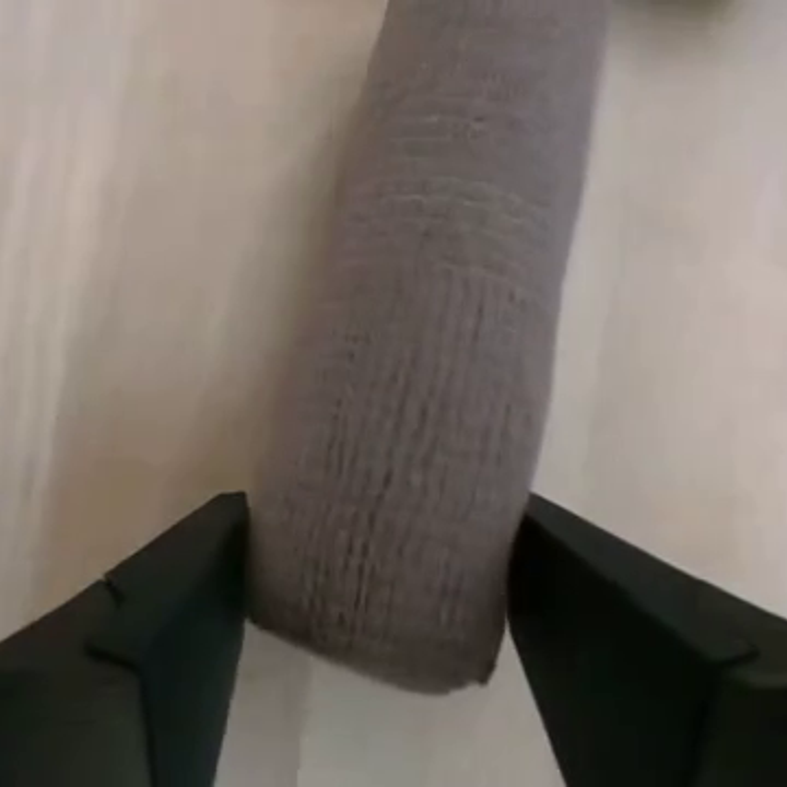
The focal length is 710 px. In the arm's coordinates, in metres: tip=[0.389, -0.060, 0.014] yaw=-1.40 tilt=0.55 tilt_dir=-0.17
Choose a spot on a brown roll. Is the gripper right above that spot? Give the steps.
Brown roll: pixel (418, 348)
Where the gripper would land: (371, 521)
Offset right in the picture ≈ 0.001 m
Offset up in the picture ≈ 0.022 m
Picture right, in the arm's axes = (cos(yaw), sin(yaw)) = (cos(-1.40), sin(-1.40)) = (0.170, -0.985)
Picture up, in the arm's axes = (-sin(yaw), cos(yaw)) = (0.985, 0.170)
Move = offset right × picture right + offset up × picture up = 0.001 × (0.170, -0.985) + 0.022 × (0.985, 0.170) = (0.022, 0.003) m
Target = tip + move = (0.389, -0.060) + (0.022, 0.003) = (0.411, -0.057) m
Length of the move = √(0.022² + 0.003²) = 0.022 m
Lined up (within 0.02 m)? 0.022 ≥ 0.02, so no
